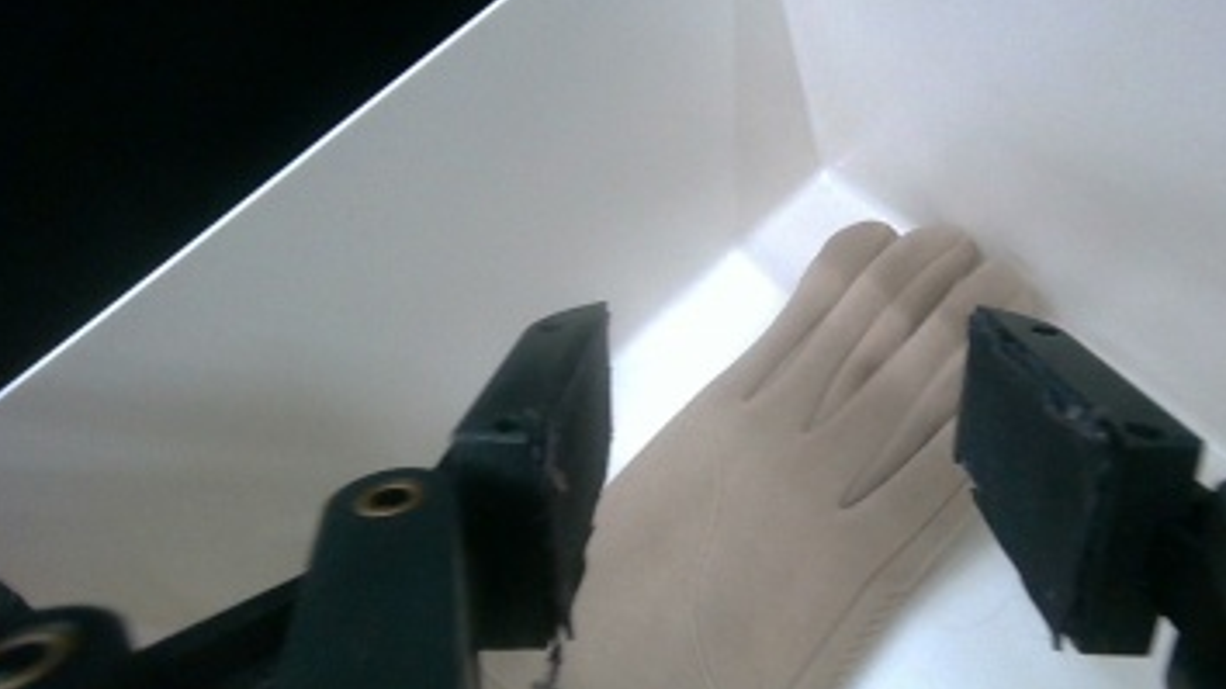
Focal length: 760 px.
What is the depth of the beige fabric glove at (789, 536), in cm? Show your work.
Real size: about 8.3 cm
Edges: (655, 436), (891, 612)
Apparent size = sqrt((891 - 655)^2 + (612 - 436)^2) = 294 px
Distance = focal length * real size / apparent size = 760 * 8.3 / 294 = 21.5 cm
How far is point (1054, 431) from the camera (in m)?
0.076
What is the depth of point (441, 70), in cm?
18.5
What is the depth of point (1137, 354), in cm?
21.7
